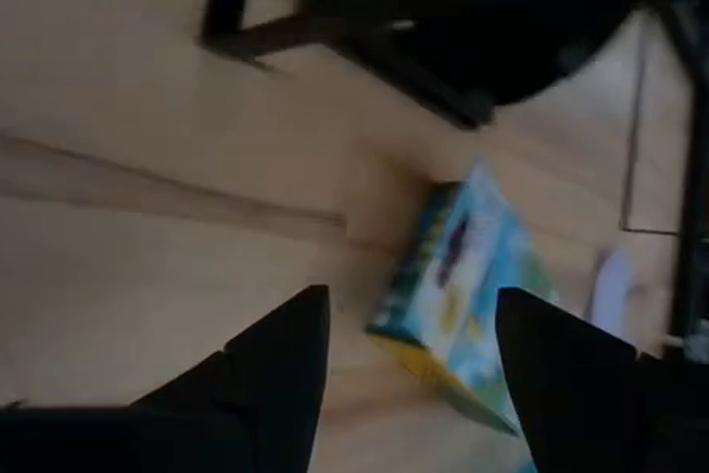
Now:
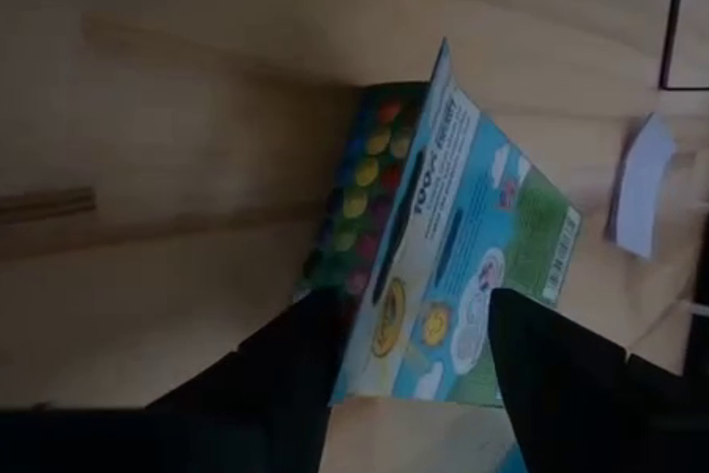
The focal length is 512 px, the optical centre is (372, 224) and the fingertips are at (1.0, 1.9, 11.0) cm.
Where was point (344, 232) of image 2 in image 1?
[421, 260]
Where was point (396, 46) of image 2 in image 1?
[463, 165]
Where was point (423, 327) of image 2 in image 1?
[467, 327]
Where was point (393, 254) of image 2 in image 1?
[450, 272]
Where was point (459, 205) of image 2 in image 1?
[493, 254]
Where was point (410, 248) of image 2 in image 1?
[462, 272]
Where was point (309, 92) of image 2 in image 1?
[411, 181]
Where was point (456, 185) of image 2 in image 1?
[492, 242]
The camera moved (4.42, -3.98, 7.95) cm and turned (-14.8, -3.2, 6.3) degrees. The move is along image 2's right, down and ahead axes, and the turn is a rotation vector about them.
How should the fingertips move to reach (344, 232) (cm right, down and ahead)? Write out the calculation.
In image 1: (421, 260)
Lens distortion: small
With the camera's turn undone = (421, 260) rotated by (14.8, 3.2, -6.3) degrees = (448, 119)
Shift in y = 119 − 232 = -113 px
Pixels from centre = 119 − 224 = -105 px
Depth = (focal length × move down − pixels from centre × move ahead) ÷ shift = (512 × (-3.98) − (-105) × 7.95) ÷ (-113) = (-2037.76 − (-834.75)) ÷ (-113) = -1203.01 ÷ (-113) = 10.6 cm
Right of the camera = (x − centre x) × depth ÷ focal length = (344 − 372) × 10.6 ÷ 512 = -0.6 cm
Down from the camera = (y − centre y) × depth ÷ focal length = (232 − 224) × 10.6 ÷ 512 = 0.2 cm
From the fingertips = (right, down, depth) − fingertips = (-0.6, 0.2, 10.6) − (1.0, 1.9, 11.0) = (-1.6, -1.7, -0.4) cm
Between the fingers? maybe
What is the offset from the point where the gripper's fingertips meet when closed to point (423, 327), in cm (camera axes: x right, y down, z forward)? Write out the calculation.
In image 1: (467, 327)
Lens distortion: small
With the camera's turn undone = (467, 327) rotated by (14.8, 3.2, -6.3) degrees = (499, 181)
Shift in y = 181 − 327 = -146 px
Pixels from centre = 181 − 224 = -43 px
Depth = (focal length × move down − pixels from centre × move ahead) ÷ shift = (512 × (-3.98) − (-43) × 7.95) ÷ (-146) = (-2037.76 − (-341.85)) ÷ (-146) = -1695.91 ÷ (-146) = 11.6 cm
Right of the camera = (x − centre x) × depth ÷ focal length = (423 − 372) × 11.6 ÷ 512 = 1.2 cm
Down from the camera = (y − centre y) × depth ÷ focal length = (327 − 224) × 11.6 ÷ 512 = 2.3 cm
From the fingertips = (right, down, depth) − fingertips = (1.2, 2.3, 11.6) − (1.0, 1.9, 11.0) = (0.2, 0.4, 0.6) cm
Between the fingers? yes
